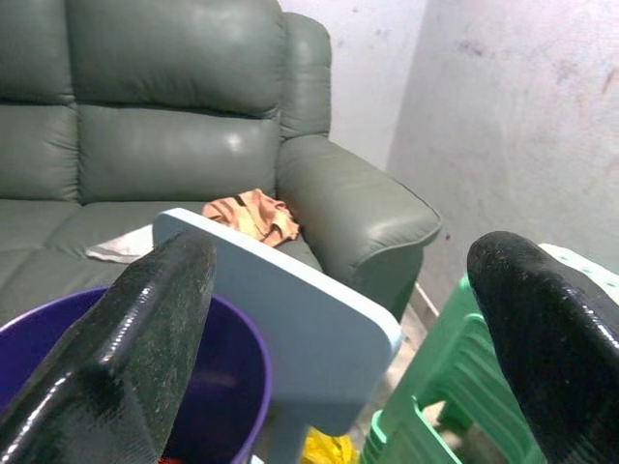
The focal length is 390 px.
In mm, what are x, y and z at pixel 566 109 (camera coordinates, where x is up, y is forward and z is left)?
(254, 861, -561)

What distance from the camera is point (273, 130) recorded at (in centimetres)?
114.0

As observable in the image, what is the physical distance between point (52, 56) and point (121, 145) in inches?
10.02

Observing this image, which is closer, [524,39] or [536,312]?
[536,312]

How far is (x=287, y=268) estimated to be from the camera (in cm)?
46.9

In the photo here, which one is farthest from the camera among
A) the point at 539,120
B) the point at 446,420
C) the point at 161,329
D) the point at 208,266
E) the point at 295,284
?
the point at 539,120

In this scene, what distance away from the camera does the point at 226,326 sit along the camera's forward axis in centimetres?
46.5

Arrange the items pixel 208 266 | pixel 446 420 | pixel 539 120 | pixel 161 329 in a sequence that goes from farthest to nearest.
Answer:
pixel 539 120
pixel 446 420
pixel 208 266
pixel 161 329

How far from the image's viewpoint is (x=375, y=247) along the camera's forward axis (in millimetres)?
777

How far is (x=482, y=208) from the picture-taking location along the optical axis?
108.5 centimetres

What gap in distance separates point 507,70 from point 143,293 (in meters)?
1.168

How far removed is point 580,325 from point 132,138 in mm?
1093

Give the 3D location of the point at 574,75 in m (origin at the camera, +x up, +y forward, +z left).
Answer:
(0.322, 0.847, -0.568)

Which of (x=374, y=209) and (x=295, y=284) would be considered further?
(x=374, y=209)

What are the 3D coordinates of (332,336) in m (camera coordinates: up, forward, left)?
(-0.127, 0.453, -0.026)

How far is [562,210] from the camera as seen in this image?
2.821 ft

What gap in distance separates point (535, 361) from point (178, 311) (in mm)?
67

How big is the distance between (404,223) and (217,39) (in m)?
0.673

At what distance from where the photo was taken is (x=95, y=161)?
996 millimetres

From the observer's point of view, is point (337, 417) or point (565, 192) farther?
point (565, 192)

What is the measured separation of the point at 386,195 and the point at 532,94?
0.445 meters

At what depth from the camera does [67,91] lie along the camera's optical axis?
3.253 ft

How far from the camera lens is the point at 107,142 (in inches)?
39.30
